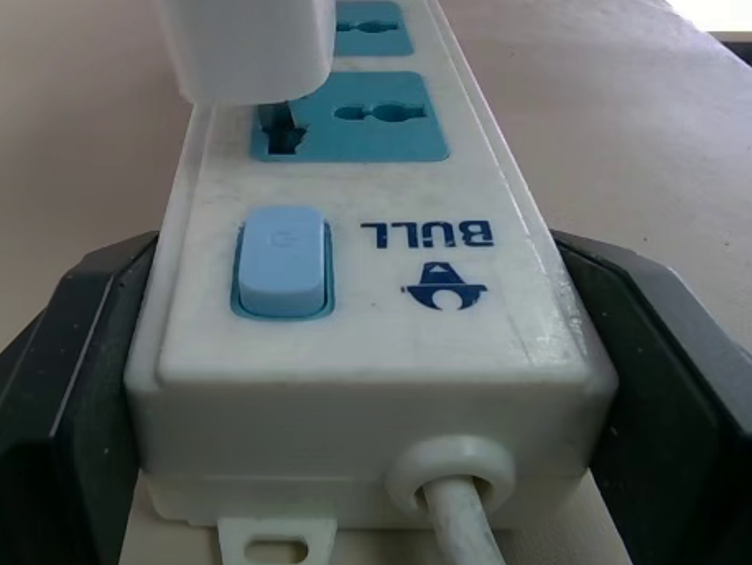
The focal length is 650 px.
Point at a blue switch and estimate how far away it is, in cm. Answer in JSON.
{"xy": [282, 285], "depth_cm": 7.8}
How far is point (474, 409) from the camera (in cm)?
7.4
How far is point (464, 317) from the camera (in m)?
0.08
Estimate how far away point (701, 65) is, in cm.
21.3
